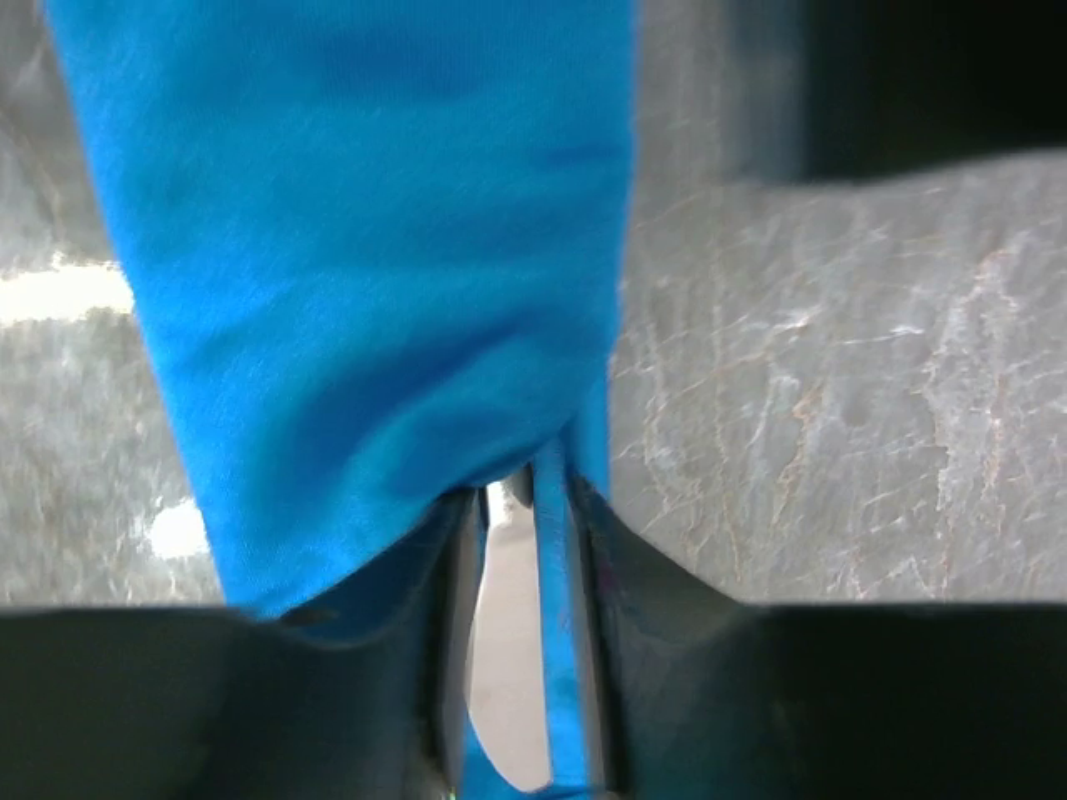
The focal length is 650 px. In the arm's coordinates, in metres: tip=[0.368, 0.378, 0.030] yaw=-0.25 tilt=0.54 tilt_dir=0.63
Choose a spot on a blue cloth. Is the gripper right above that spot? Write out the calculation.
Blue cloth: pixel (364, 195)
Going straight down, the gripper lands at: (519, 489)
Error right in the picture ≈ -0.029 m
Error up in the picture ≈ 0.068 m
Picture right, in the arm's axes = (cos(yaw), sin(yaw)) = (cos(-0.25), sin(-0.25)) = (0.969, -0.247)
Picture up, in the arm's axes = (-sin(yaw), cos(yaw)) = (0.247, 0.969)
Move = error right * picture right + error up * picture up = -0.029 * (0.969, -0.247) + 0.068 * (0.247, 0.969) = (-0.011, 0.073) m
Target = tip + move = (0.368, 0.378) + (-0.011, 0.073) = (0.357, 0.451) m
Distance to move = sqrt((-0.011)^2 + 0.073^2) = 0.074 m
Lined up (within 0.02 m)? 0.074 >= 0.02, so no
